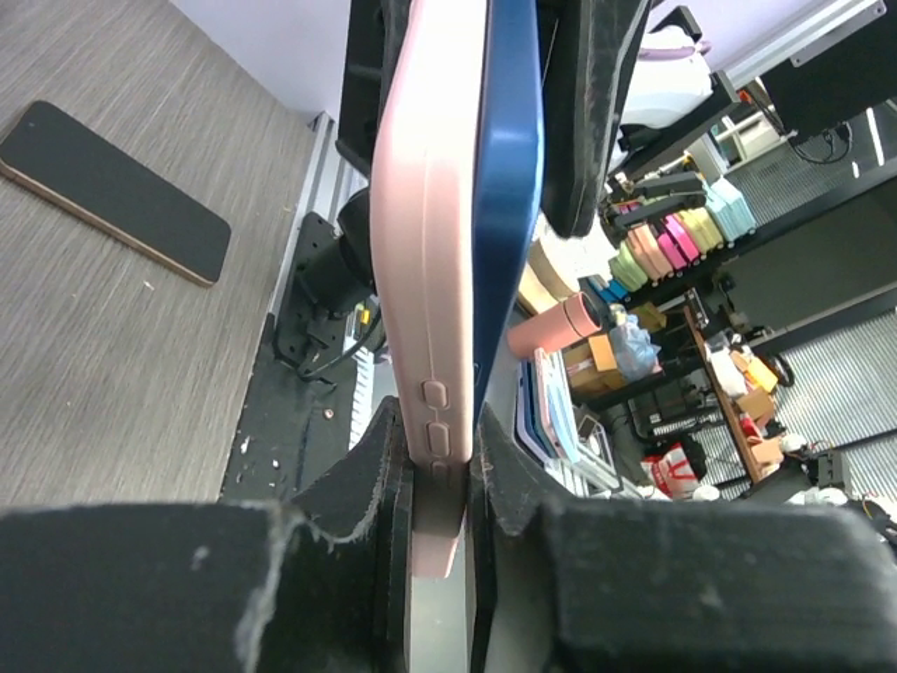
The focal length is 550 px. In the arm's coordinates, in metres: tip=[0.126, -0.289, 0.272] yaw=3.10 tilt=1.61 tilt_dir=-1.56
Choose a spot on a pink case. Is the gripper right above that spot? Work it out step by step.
Pink case: pixel (425, 154)
Where the gripper would land: (47, 614)
Gap right in the image ≈ -0.067 m (as if seen from straight overhead; perspective puts the point's pixel right of the landing spot)
Gap up in the image ≈ -0.031 m (as if seen from straight overhead; perspective puts the point's pixel above the landing spot)
Image right, in the arm's axes = (cos(yaw), sin(yaw)) = (cos(3.10), sin(3.10)) = (-0.999, 0.042)
Image up, in the arm's axes = (-sin(yaw), cos(yaw)) = (-0.042, -0.999)
Move = gap right * image right + gap up * image up = -0.067 * (-0.999, 0.042) + (-0.031) * (-0.042, -0.999) = (0.068, 0.028) m
New position = tip + move = (0.126, -0.289) + (0.068, 0.028) = (0.194, -0.261) m
Length of the move = sqrt(0.068^2 + 0.028^2) = 0.074 m
Lined up (within 0.02 m)? 0.074 >= 0.02, so no
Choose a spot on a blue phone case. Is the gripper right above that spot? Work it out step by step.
Blue phone case: pixel (515, 182)
Where the gripper would land: (47, 614)
Gap right in the image ≈ -0.053 m (as if seen from straight overhead; perspective puts the point's pixel right of the landing spot)
Gap up in the image ≈ -0.023 m (as if seen from straight overhead; perspective puts the point's pixel above the landing spot)
Image right, in the arm's axes = (cos(yaw), sin(yaw)) = (cos(3.10), sin(3.10)) = (-0.999, 0.042)
Image up, in the arm's axes = (-sin(yaw), cos(yaw)) = (-0.042, -0.999)
Move = gap right * image right + gap up * image up = -0.053 * (-0.999, 0.042) + (-0.023) * (-0.042, -0.999) = (0.054, 0.021) m
New position = tip + move = (0.126, -0.289) + (0.054, 0.021) = (0.180, -0.268) m
Length of the move = sqrt(0.054^2 + 0.021^2) = 0.058 m
Lined up (within 0.02 m)? 0.058 >= 0.02, so no
